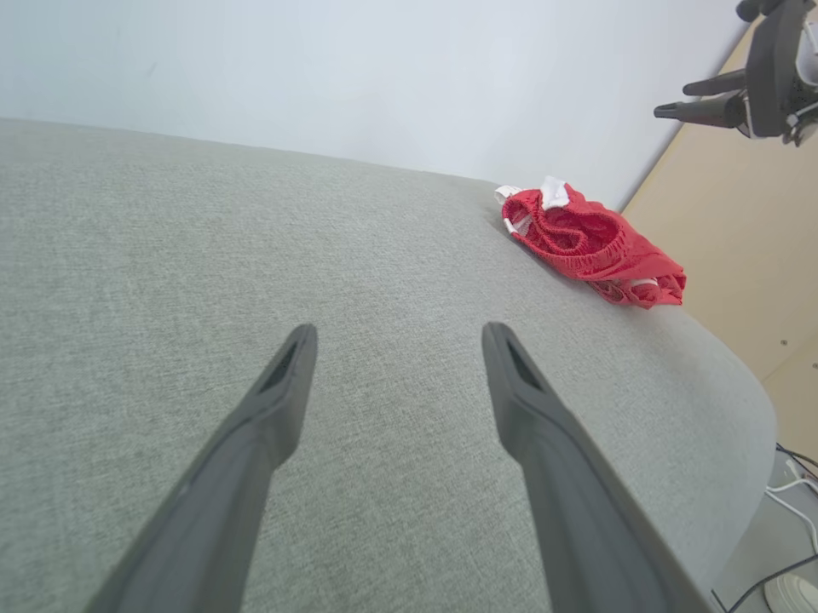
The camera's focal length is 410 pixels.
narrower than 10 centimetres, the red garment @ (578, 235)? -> Yes.
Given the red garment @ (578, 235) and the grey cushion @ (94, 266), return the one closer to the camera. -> The grey cushion.
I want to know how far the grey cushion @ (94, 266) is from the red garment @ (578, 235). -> 352 millimetres.
